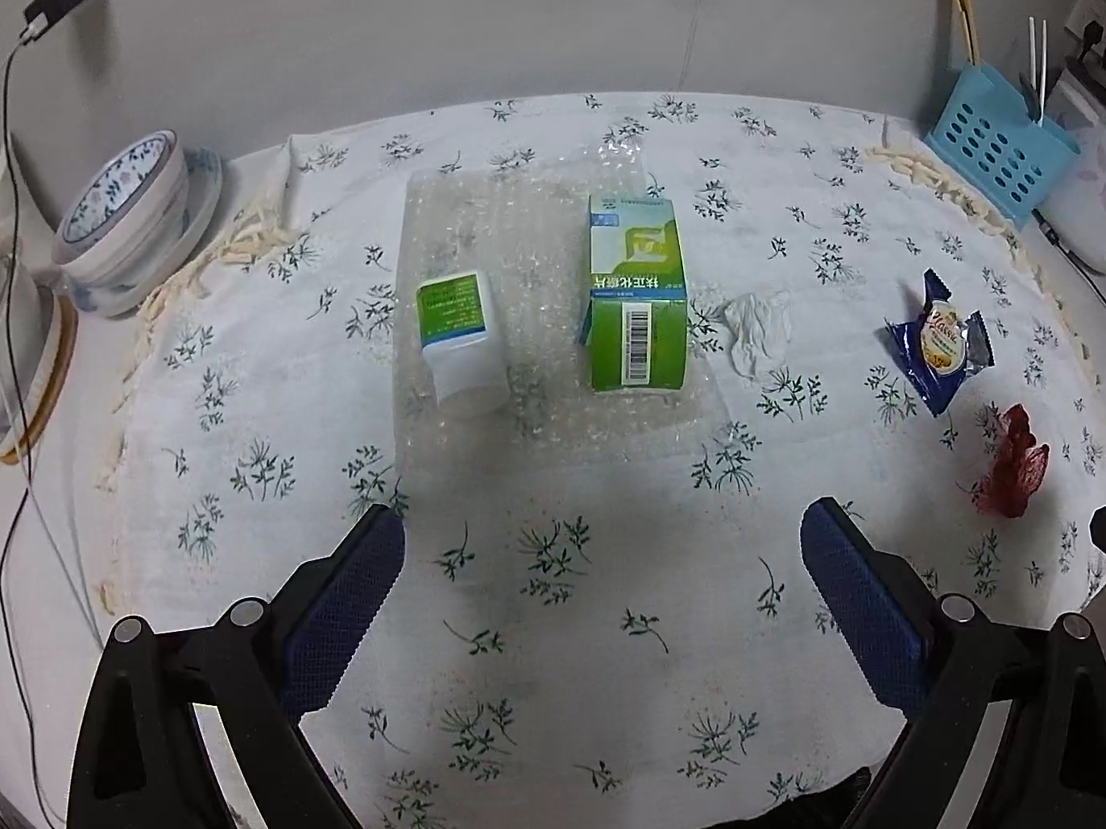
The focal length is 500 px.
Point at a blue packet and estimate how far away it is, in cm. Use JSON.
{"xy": [942, 349], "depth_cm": 29.1}
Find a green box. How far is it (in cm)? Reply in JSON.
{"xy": [634, 331], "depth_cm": 24.2}
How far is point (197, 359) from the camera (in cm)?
26.2
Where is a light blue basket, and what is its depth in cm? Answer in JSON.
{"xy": [983, 138], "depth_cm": 36.7}
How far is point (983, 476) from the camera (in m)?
0.263
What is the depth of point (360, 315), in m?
0.285
